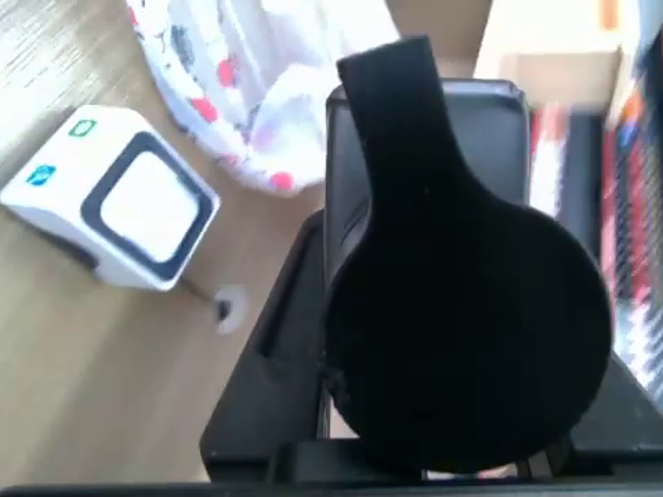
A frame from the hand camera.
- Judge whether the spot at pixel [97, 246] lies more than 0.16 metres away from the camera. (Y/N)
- Y
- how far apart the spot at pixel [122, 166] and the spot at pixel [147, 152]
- 0.024 metres
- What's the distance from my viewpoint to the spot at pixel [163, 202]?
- 0.354 metres
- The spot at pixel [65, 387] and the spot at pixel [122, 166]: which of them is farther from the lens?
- the spot at pixel [65, 387]
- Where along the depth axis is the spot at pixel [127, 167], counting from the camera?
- 0.326 metres
